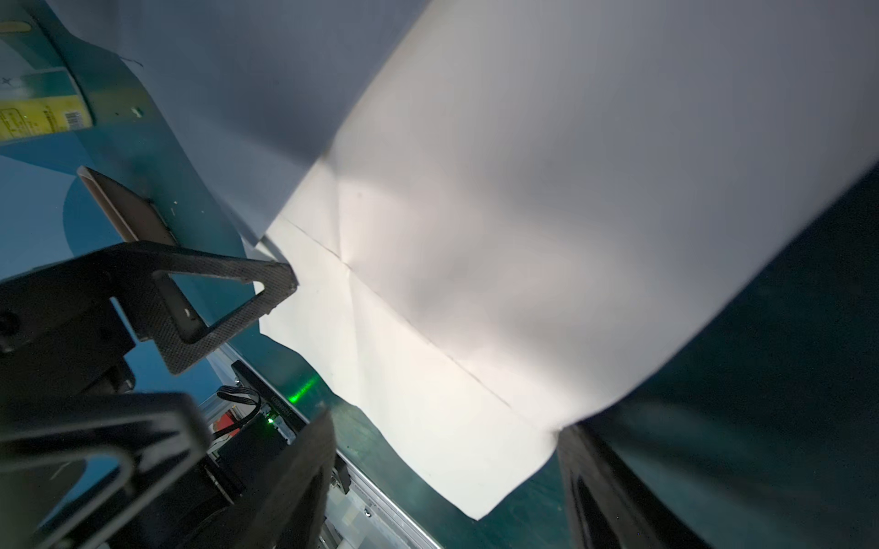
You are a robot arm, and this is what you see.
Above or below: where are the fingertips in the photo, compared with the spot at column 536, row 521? The fingertips appear above the spot at column 536, row 521 in the photo.
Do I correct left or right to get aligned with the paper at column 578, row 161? Right, no doubt.
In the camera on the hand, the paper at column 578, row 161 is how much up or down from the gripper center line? Just 76 mm up.
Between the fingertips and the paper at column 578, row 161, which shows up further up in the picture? In the picture, the paper at column 578, row 161 appears further up.
